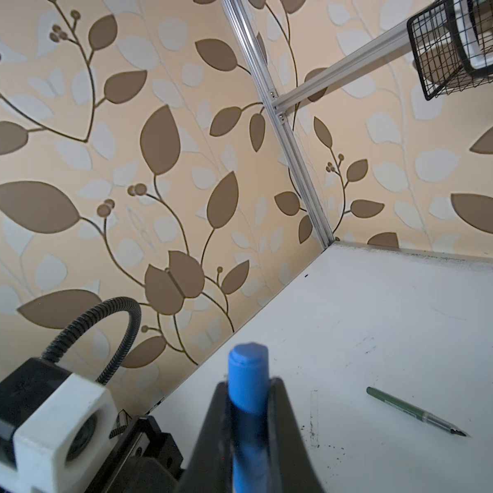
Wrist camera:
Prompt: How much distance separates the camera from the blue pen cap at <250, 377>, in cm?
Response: 8.0 cm

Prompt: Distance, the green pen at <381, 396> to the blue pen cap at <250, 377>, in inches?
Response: 16.4 in

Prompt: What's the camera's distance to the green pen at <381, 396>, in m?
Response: 0.404 m

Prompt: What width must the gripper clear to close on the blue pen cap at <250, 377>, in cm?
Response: 1.2 cm

